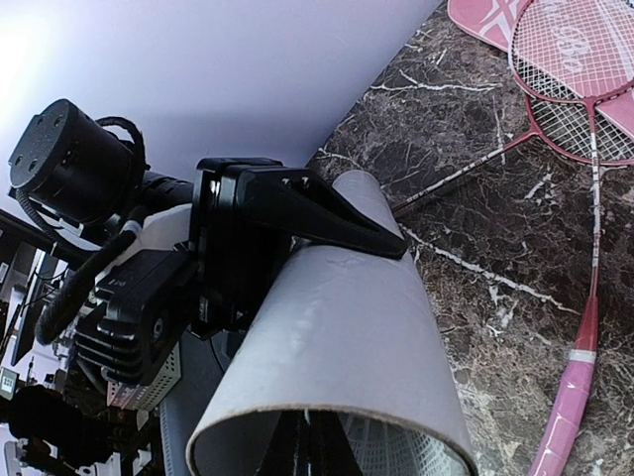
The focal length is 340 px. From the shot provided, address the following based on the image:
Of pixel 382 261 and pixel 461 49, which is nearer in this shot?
pixel 382 261

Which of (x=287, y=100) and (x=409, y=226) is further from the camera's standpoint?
(x=287, y=100)

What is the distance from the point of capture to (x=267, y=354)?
75 mm

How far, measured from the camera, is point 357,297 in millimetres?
99

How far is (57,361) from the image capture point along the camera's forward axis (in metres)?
2.728

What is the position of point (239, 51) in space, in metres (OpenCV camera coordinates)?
(-0.125, -0.341, 0.546)

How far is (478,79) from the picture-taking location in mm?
405

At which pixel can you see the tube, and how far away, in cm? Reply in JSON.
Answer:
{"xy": [342, 327], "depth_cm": 8.1}

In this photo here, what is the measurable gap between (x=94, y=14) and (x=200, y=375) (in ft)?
2.326

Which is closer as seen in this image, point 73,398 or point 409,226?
point 409,226

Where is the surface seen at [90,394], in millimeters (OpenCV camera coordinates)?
(-2184, 1563, 2686)

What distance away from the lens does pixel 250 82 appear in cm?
58.4

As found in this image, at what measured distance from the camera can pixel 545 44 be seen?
0.312 meters

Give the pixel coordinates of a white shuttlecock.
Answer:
[421, 458]

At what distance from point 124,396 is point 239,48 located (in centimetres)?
77.7

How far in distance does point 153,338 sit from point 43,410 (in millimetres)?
2873

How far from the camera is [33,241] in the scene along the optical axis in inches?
22.28

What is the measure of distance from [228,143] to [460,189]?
442 mm

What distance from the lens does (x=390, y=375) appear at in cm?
6.6
